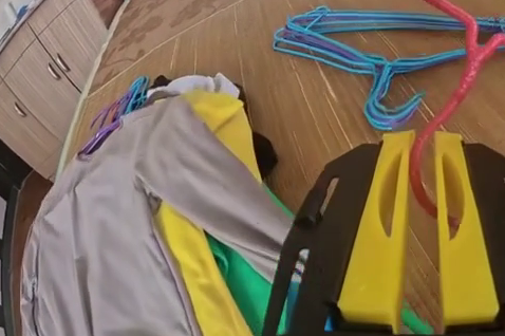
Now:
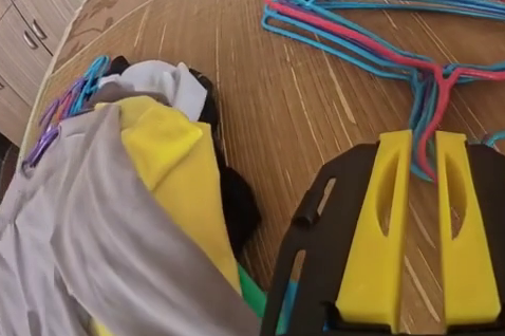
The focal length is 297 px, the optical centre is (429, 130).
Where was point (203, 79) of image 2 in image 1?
[235, 83]
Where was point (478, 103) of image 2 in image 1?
[419, 85]
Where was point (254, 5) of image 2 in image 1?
[266, 35]
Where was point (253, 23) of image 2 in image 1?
[266, 48]
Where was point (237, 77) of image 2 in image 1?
[258, 83]
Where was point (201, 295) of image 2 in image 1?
[242, 184]
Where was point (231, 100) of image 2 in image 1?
[256, 98]
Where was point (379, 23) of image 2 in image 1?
[355, 41]
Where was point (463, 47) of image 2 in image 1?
[412, 51]
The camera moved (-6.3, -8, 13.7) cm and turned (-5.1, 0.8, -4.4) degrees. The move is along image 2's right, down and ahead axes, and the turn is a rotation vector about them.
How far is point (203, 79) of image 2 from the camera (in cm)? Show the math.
In image 1: (235, 83)
Lens distortion: too large to triangulate
Depth ~ 28.4 cm
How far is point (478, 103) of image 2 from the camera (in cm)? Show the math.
In image 1: (419, 85)
Lens distortion: small
Without the rotation = (419, 85) rotated by (5.1, -0.8, 4.4) degrees = (419, 57)
Disparity in x = 419 - 478 = -59 px
Pixels from centre = 419 - 429 = -10 px
Depth = (focal length * move right - pixels from centre * move ahead) / disparity = (297 * (-6.3) - (-10) * 13.7) / (-59) = (-1871.1 - (-137)) / (-59) = -1734.1 / (-59) = 29.4 cm
